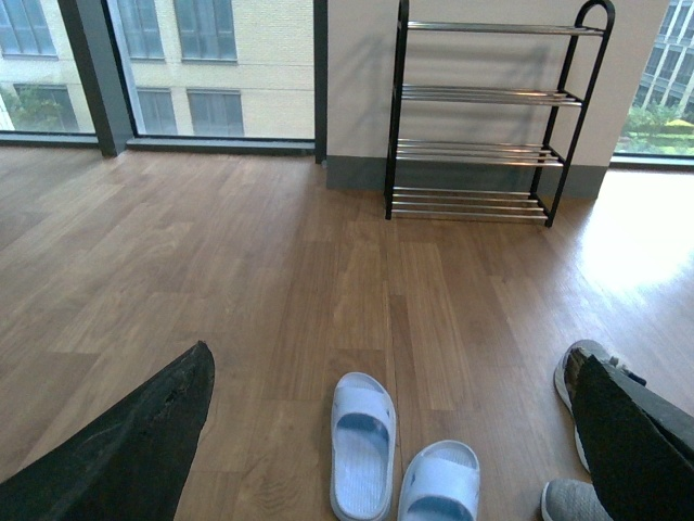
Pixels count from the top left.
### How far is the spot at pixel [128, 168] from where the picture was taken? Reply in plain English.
The distance from the camera to the spot at pixel [128, 168] is 167.6 cm.

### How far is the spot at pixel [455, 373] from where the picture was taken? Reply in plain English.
The distance from the camera to the spot at pixel [455, 373] is 76.7 cm.

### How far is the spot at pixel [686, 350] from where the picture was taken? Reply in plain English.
The distance from the camera to the spot at pixel [686, 350] is 81.9 cm.

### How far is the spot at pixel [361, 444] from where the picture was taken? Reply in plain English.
The distance from the camera to the spot at pixel [361, 444] is 61.9 cm.

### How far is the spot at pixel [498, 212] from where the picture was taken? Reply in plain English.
The distance from the camera to the spot at pixel [498, 212] is 135.5 cm.

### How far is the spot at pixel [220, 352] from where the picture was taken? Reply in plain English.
The distance from the camera to the spot at pixel [220, 352] is 80.6 cm.

